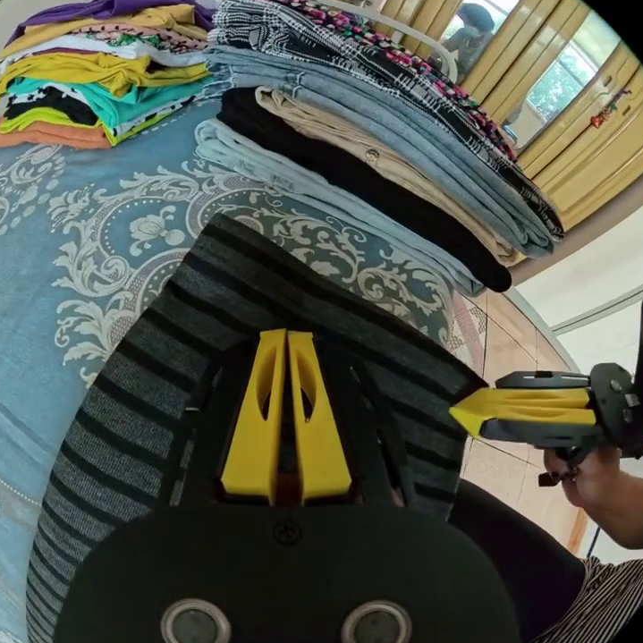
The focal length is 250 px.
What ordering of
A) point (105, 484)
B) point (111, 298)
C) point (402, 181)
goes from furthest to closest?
1. point (402, 181)
2. point (111, 298)
3. point (105, 484)

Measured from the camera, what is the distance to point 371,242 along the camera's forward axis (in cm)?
28.2

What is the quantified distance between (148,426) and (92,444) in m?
0.051

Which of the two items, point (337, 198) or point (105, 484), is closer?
point (105, 484)

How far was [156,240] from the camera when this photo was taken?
202 millimetres

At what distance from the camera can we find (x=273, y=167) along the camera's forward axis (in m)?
0.233

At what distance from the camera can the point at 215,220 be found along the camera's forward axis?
20.2 cm

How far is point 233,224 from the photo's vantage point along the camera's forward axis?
207 mm

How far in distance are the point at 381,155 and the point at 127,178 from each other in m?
0.283

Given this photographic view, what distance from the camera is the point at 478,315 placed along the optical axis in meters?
1.209

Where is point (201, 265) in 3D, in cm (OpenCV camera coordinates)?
(-9.5, -4.7, 18.5)

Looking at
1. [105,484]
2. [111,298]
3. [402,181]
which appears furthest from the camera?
[402,181]

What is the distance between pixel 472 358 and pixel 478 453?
449 mm

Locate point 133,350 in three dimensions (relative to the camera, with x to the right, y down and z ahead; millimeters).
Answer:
(-137, 19, 150)

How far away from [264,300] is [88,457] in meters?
0.187

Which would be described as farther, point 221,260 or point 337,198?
point 337,198

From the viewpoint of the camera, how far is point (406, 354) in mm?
211

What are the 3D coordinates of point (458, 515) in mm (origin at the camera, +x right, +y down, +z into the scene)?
(146, 188, 186)

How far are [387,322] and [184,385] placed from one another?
17.1cm

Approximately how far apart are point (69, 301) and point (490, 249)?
436 millimetres

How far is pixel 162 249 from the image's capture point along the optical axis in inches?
7.94

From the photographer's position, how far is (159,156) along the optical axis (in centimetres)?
23.8

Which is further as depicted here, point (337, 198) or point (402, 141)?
point (337, 198)
